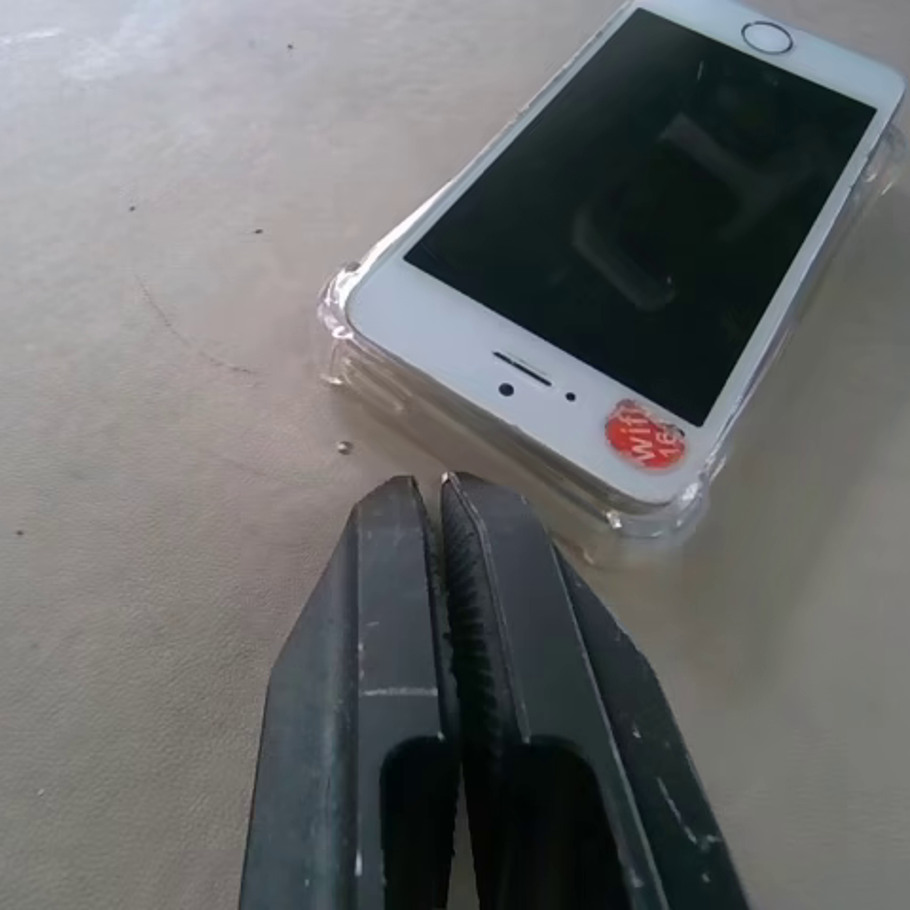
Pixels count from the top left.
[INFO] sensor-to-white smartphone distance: 113 mm
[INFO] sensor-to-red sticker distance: 99 mm
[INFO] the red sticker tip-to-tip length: 10 mm
